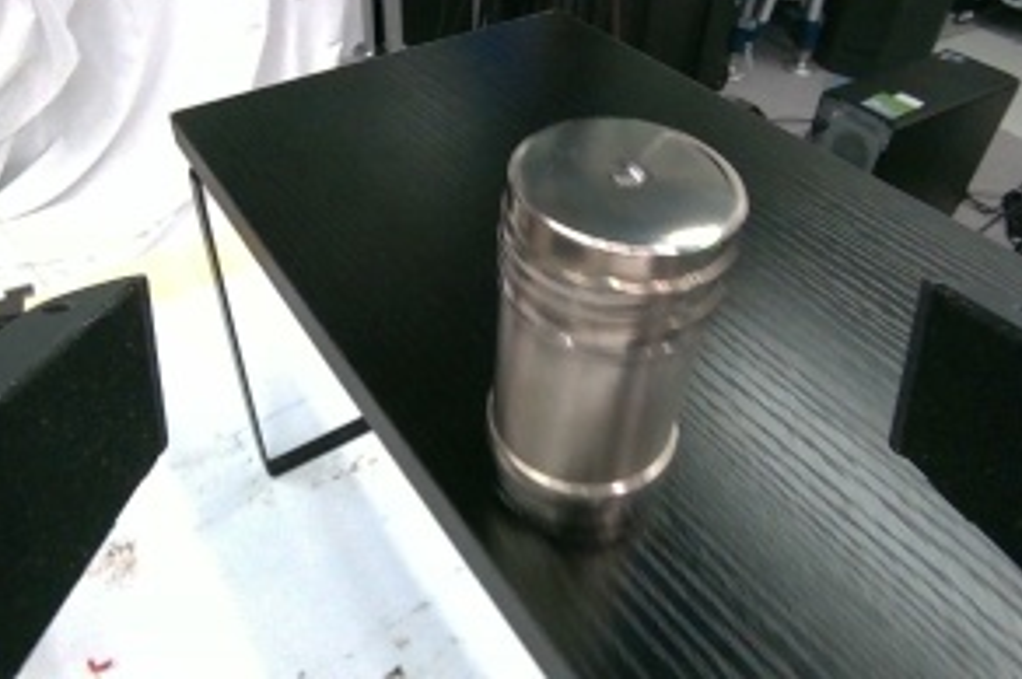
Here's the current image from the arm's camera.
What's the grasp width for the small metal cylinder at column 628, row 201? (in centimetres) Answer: Around 3.6 cm
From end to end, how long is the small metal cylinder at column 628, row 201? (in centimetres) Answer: Around 8.5 cm
